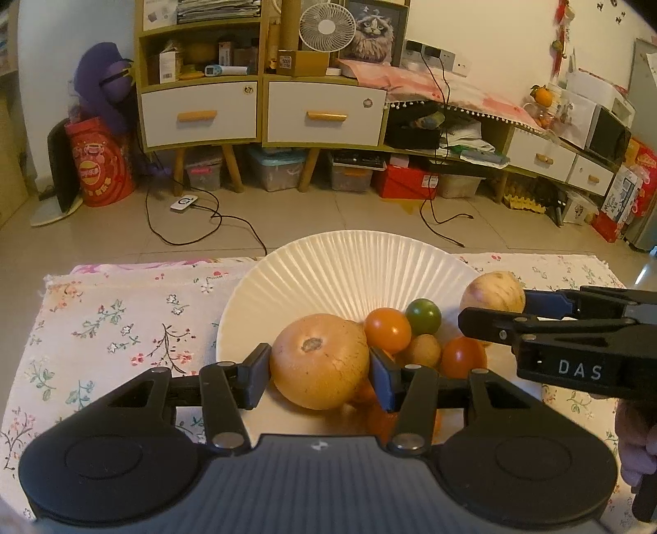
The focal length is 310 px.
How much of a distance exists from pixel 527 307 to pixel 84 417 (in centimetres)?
24.2

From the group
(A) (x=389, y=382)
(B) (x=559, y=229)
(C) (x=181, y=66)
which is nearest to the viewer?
(A) (x=389, y=382)

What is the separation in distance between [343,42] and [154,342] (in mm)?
1014

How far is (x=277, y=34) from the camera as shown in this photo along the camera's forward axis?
2.363ft

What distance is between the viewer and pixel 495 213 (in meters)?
1.099

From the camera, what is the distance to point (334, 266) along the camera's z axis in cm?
23.2

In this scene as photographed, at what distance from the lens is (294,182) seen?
40.39 inches

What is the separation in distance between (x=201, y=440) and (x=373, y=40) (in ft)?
4.037

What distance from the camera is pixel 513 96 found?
102.5cm

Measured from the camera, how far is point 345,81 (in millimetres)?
761

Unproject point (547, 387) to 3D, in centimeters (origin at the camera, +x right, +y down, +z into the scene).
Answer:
(18.6, 8.7, 18.6)

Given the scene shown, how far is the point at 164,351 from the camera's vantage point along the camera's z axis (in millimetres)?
189

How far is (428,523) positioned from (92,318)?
26.3 cm

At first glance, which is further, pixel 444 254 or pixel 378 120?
pixel 378 120

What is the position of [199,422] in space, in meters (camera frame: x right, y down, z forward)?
(-0.069, 0.082, 0.155)

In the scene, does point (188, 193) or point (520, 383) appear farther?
point (188, 193)

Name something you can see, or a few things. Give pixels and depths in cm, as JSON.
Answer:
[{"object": "orange tomato", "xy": [387, 330], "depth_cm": 19.0}, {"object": "white fluted plate", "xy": [341, 267], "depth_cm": 23.4}, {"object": "big tan round fruit", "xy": [320, 362], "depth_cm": 12.8}, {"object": "small tan fruit", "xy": [423, 350], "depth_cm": 18.4}]

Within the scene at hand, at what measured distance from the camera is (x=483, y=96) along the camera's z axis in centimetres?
86.8
